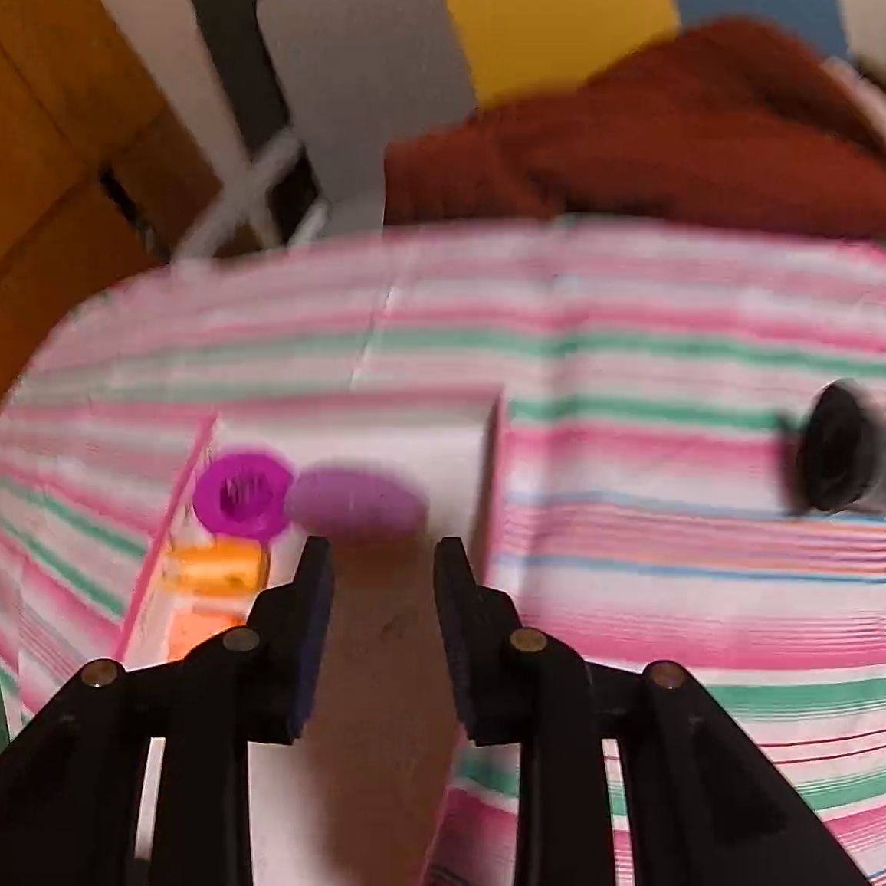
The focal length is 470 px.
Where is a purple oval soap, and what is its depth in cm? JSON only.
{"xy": [331, 500], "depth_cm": 23.4}
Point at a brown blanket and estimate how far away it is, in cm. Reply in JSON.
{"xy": [723, 126], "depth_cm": 24.8}
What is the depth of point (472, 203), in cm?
34.9
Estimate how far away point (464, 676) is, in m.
0.07
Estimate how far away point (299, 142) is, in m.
0.84
